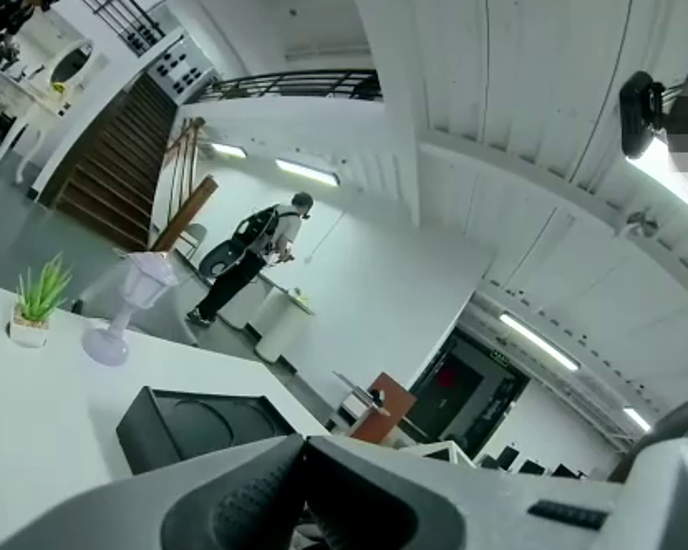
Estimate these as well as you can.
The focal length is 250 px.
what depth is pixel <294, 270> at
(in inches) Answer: 130 inches
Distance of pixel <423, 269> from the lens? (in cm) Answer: 293 centimeters
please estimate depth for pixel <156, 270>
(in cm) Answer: 29 centimeters
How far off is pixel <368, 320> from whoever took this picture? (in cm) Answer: 281 centimeters
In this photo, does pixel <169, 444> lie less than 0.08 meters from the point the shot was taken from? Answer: no
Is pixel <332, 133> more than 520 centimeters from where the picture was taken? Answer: no
